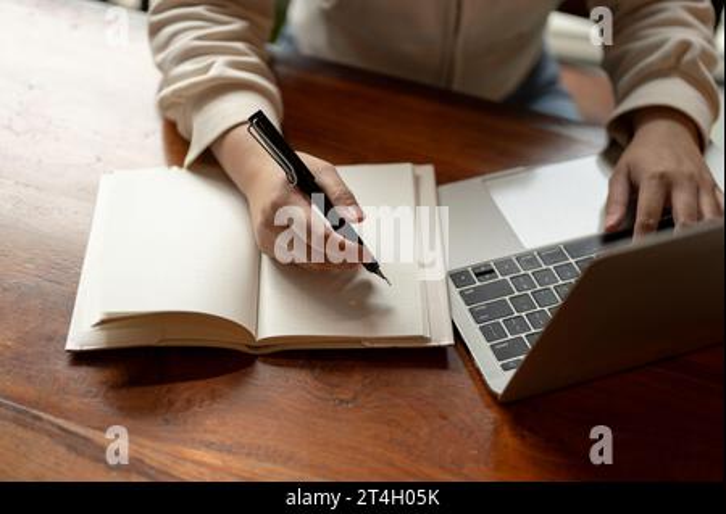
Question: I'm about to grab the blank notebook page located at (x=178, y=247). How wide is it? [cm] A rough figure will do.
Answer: 13 cm.

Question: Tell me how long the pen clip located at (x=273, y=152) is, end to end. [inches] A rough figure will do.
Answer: 2 in.

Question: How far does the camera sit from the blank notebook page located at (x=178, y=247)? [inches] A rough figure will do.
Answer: 33 in.

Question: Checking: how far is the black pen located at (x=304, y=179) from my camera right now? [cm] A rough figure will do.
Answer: 85 cm.

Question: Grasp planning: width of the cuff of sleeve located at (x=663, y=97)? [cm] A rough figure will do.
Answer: 9 cm.

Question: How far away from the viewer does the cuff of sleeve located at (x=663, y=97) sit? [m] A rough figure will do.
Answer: 0.95 m.

